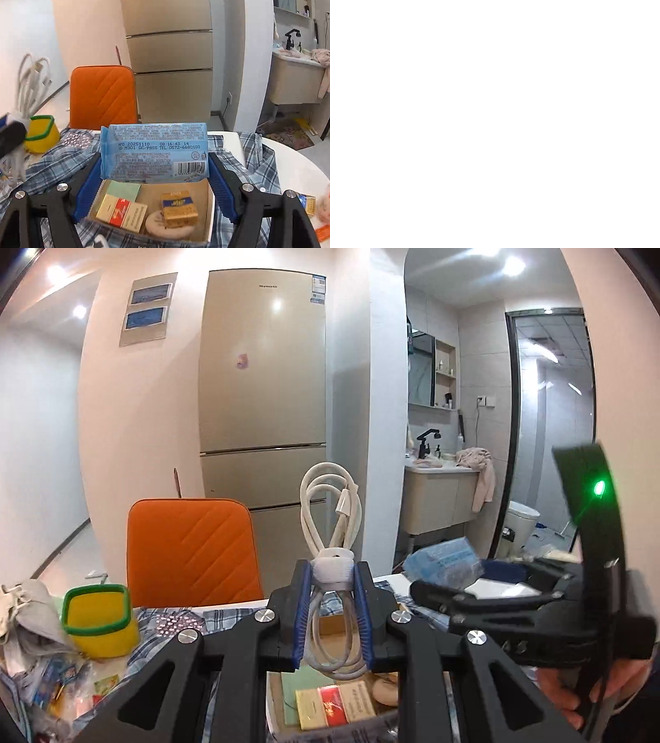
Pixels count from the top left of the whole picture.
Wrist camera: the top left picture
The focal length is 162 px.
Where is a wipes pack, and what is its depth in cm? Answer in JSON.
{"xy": [154, 149], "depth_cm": 10.1}
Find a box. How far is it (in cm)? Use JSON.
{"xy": [210, 207], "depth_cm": 24.2}
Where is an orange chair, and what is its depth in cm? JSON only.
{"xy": [103, 94], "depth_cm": 56.1}
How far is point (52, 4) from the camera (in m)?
1.163
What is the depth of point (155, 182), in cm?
9.8
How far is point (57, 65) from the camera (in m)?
2.779
